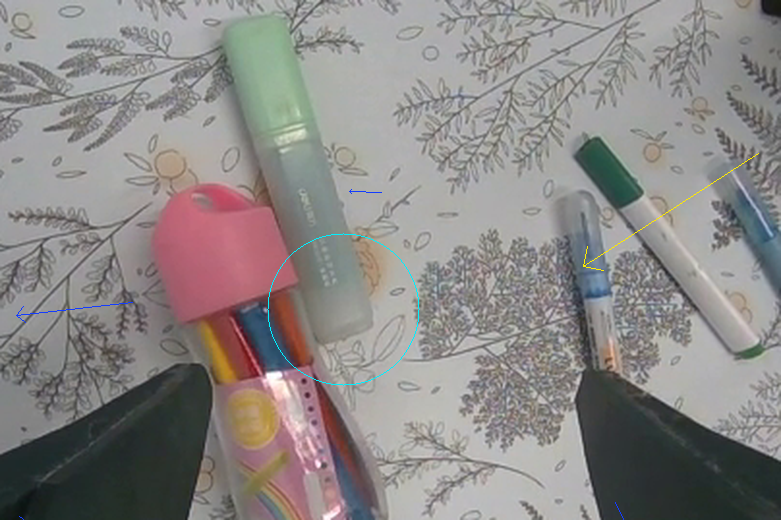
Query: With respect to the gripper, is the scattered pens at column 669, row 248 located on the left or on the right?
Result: Right.
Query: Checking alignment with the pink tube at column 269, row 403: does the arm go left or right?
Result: Left.
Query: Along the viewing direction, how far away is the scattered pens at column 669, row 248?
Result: 32.1 cm.
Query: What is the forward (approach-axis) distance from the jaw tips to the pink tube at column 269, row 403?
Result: 4.4 cm.
